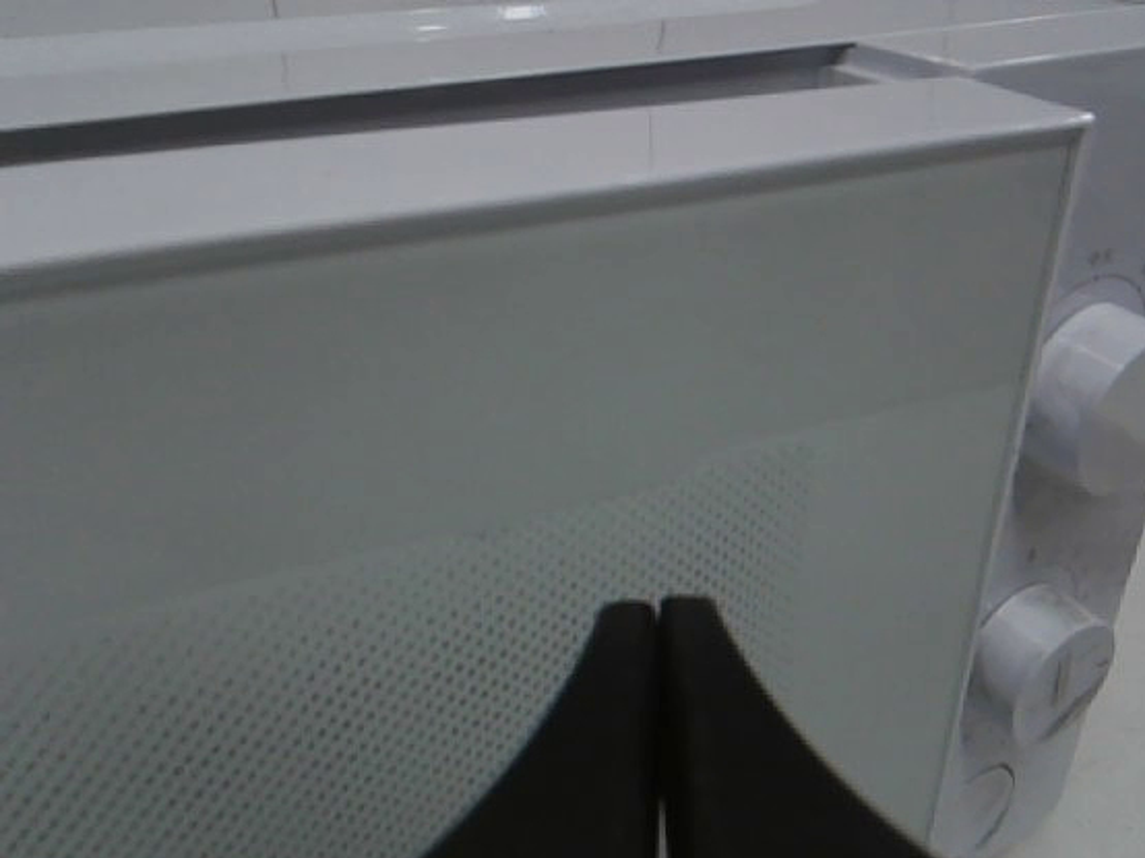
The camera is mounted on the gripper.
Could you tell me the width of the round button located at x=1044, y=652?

3 cm

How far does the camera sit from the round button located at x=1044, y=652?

23 cm

